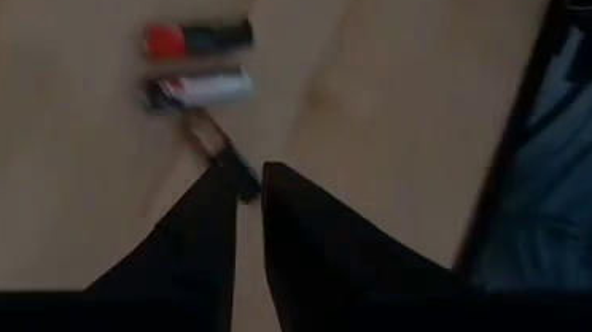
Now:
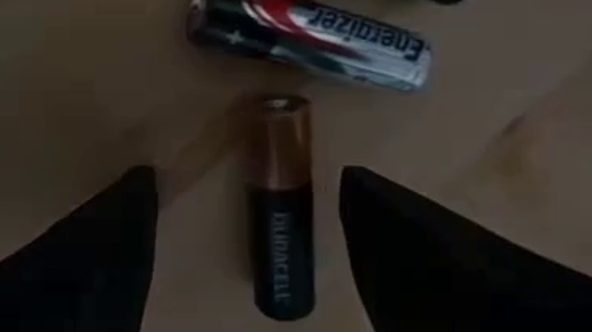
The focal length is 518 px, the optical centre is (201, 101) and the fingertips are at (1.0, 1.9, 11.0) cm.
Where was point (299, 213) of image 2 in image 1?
[230, 159]
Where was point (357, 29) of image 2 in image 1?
[211, 76]
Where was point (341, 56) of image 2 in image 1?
[210, 90]
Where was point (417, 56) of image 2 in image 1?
[242, 74]
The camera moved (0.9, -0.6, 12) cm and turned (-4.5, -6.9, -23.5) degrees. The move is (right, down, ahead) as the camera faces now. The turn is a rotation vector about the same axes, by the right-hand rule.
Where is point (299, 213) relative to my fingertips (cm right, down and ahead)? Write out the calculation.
In image 1: (230, 159)
Lens distortion: small
With the camera's turn undone = (230, 159) rotated by (4.5, 6.9, 23.5) degrees = (274, 139)
Disparity in y = 139 - 213 = -74 px
Pixels from centre = 139 - 101 = 38 px
Depth = (focal length * move down - pixels from centre * move ahead) / disparity = (518 * (-0.6) - 38 * 12) / (-74) = (-310.8 - 456) / (-74) = -766.8 / (-74) = 10.4 cm
Right of the camera = (x - centre x) * depth / focal length = (299 - 201) * 10.4 / 518 = 2.0 cm
Down from the camera = (y - centre y) * depth / focal length = (213 - 101) * 10.4 / 518 = 2.2 cm
From the fingertips = (right, down, depth) - fingertips = (2.0, 2.2, 10.4) - (1.0, 1.9, 11.0) = (1.0, 0.3, -0.6) cm
Would the fingertips close on that exact spot? yes
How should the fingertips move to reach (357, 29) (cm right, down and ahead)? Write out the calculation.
In image 1: (211, 76)
Lens distortion: small
With the camera's turn undone = (211, 76) rotated by (4.5, 6.9, 23.5) degrees = (290, 55)
Disparity in x = 290 - 357 = -67 px
Pixels from centre = 290 - 201 = 89 px
Depth = (focal length * move right - pixels from centre * move ahead) / disparity = (518 * 0.9 - 89 * 12) / (-67) = (466.2 - 1068) / (-67) = -601.8 / (-67) = 9.0 cm
Right of the camera = (x - centre x) * depth / focal length = (357 - 201) * 9.0 / 518 = 2.7 cm
Down from the camera = (y - centre y) * depth / focal length = (29 - 101) * 9.0 / 518 = -1.3 cm
From the fingertips = (right, down, depth) - fingertips = (2.7, -1.3, 9.0) - (1.0, 1.9, 11.0) = (1.7, -3.2, -2.0) cm
Would the fingertips close on that exact spot? no
